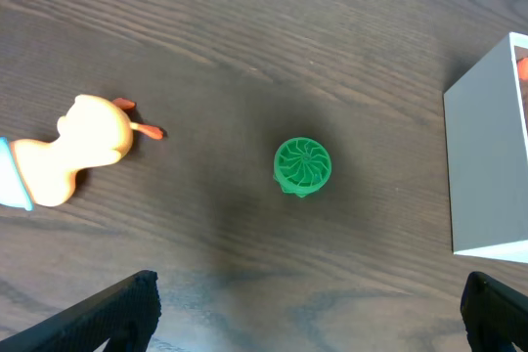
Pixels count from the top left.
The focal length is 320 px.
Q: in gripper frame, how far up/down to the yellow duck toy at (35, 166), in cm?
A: 2.0 down
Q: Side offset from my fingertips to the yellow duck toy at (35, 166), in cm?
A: 19.3 to the left
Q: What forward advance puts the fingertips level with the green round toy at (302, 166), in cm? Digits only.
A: 18.4
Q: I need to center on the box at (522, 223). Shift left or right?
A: right
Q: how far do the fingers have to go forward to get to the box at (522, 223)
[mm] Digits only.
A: 124
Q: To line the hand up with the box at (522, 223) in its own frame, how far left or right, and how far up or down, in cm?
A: 16.1 to the right and 6.2 down
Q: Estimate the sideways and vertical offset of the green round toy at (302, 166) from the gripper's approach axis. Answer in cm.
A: 0.3 to the left and 4.3 down
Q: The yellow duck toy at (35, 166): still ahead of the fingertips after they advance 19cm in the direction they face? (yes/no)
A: no
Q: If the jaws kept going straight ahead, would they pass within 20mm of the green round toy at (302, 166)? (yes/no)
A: no
